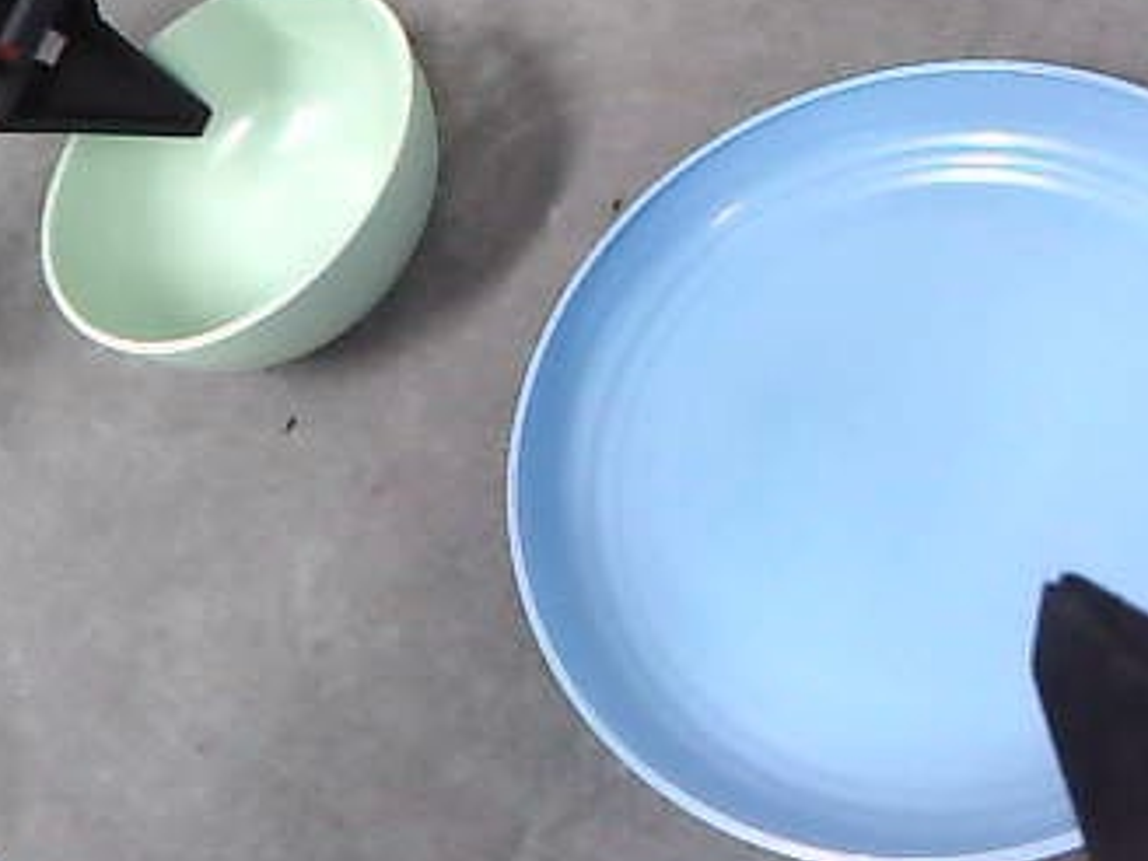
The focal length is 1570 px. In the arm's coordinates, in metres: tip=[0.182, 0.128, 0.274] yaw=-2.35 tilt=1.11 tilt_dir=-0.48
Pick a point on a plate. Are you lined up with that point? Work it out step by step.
Plate: pixel (953, 453)
Where the gripper would land if it went straight down: below the picture
Gap right in the picture ~ -0.005 m
Gap up in the picture ~ 0.140 m
Picture right, in the arm's axes = (cos(yaw), sin(yaw)) = (cos(-2.35), sin(-2.35)) = (-0.703, -0.711)
Picture up, in the arm's axes = (-sin(yaw), cos(yaw)) = (0.711, -0.703)
Move = gap right * picture right + gap up * picture up = -0.005 * (-0.703, -0.711) + 0.140 * (0.711, -0.703) = (0.103, -0.095) m
New position = tip + move = (0.182, 0.128) + (0.103, -0.095) = (0.285, 0.033) m
Distance to move = sqrt(0.103**2 + (-0.095)**2) = 0.140 m
Lined up (within 0.02 m)? 0.140 >= 0.02, so no
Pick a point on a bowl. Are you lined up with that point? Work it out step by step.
Bowl: pixel (250, 183)
Where the gripper would land if it went straight down: below the picture
Gap right in the picture ~ -0.210 m
Gap up in the picture ~ 0.292 m
Picture right, in the arm's axes = (cos(yaw), sin(yaw)) = (cos(-2.35), sin(-2.35)) = (-0.703, -0.711)
Picture up, in the arm's axes = (-sin(yaw), cos(yaw)) = (0.711, -0.703)
Move = gap right * picture right + gap up * picture up = -0.210 * (-0.703, -0.711) + 0.292 * (0.711, -0.703) = (0.355, -0.056) m
New position = tip + move = (0.182, 0.128) + (0.355, -0.056) = (0.537, 0.072) m
Distance to move = sqrt(0.355**2 + (-0.056)**2) = 0.359 m
Lined up (within 0.02 m)? 0.359 >= 0.02, so no
